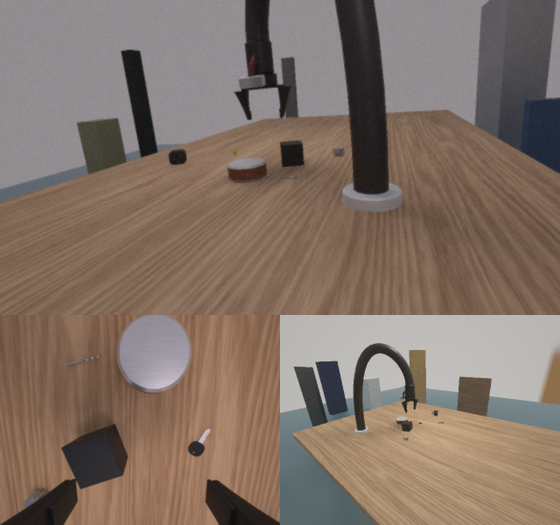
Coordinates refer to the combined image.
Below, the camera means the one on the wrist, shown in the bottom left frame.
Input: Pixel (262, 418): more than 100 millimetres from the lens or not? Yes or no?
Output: Yes
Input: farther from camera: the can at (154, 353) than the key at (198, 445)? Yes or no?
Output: No
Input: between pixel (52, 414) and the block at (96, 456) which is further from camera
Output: Pixel (52, 414)
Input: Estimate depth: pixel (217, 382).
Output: 183 millimetres
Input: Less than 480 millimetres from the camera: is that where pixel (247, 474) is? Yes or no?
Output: Yes
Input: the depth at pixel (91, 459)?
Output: 147 millimetres
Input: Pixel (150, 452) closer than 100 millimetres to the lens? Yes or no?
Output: No
